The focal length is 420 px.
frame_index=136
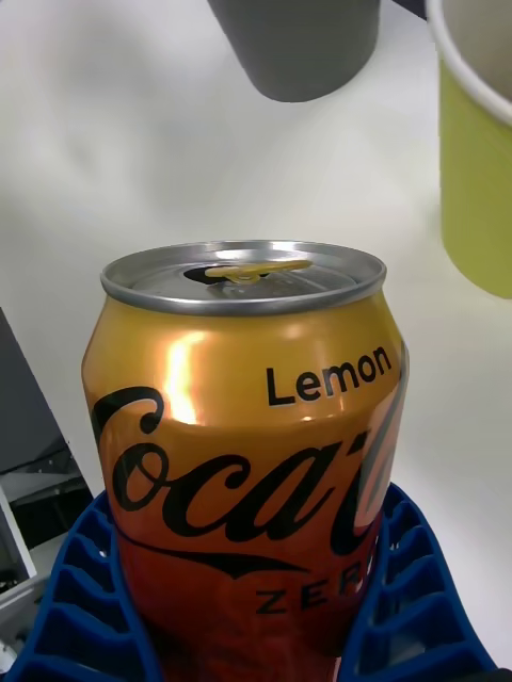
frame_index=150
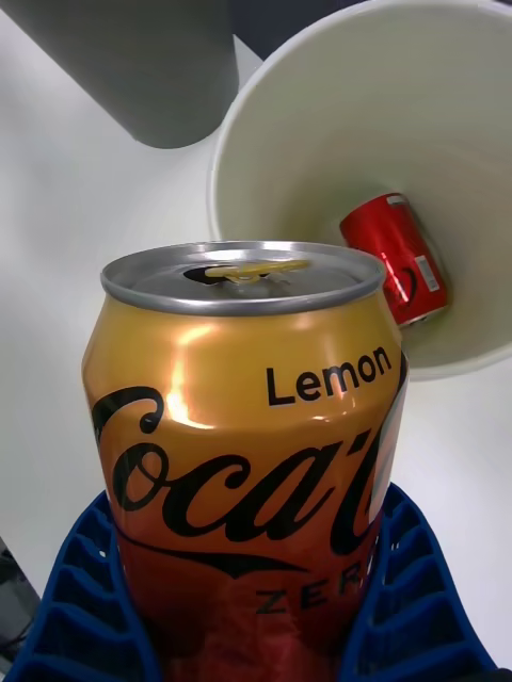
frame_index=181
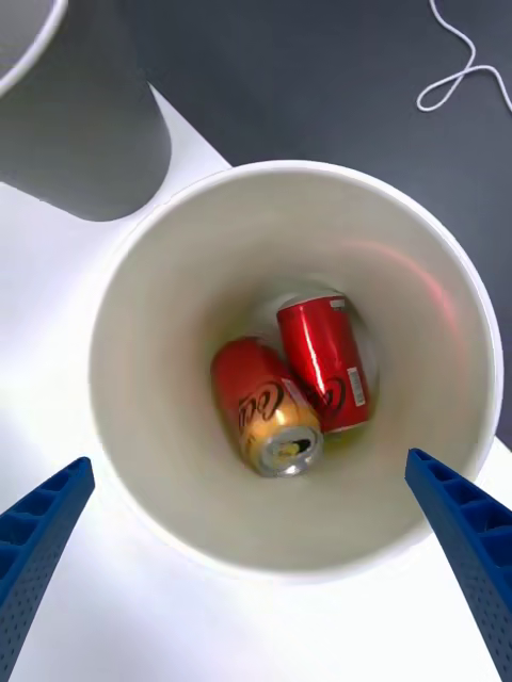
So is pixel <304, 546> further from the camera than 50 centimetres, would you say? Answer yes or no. No.
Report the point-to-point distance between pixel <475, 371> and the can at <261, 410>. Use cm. Taking depth into account, pixel <475, 371> and the can at <261, 410> are 15.3 centimetres apart.
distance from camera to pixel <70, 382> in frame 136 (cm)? Pixel <70, 382> in frame 136 appears at a camera distance of 49.2 centimetres.
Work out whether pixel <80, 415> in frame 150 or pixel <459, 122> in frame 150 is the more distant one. In terms of distance to the camera, between pixel <80, 415> in frame 150 and pixel <459, 122> in frame 150 the larger belongs to pixel <80, 415> in frame 150.
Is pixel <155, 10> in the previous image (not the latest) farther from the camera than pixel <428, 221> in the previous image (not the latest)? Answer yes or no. No.
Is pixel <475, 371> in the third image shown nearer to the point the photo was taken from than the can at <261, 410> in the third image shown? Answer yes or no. Yes.
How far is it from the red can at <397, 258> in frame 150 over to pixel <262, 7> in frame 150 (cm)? Straight-line distance, the red can at <397, 258> in frame 150 to pixel <262, 7> in frame 150: 38.2 centimetres.
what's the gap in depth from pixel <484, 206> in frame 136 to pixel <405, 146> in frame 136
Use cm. Taking pixel <484, 206> in frame 136 as the reference, pixel <405, 146> in frame 136 is farther away by 17.5 centimetres.
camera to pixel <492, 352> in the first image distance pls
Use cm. In camera coordinates, pixel <492, 352> in the first image has a depth of 35.6 centimetres.
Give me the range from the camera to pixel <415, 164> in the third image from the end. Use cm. In camera coordinates, pixel <415, 164> in the third image from the end has a depth of 41.8 centimetres.
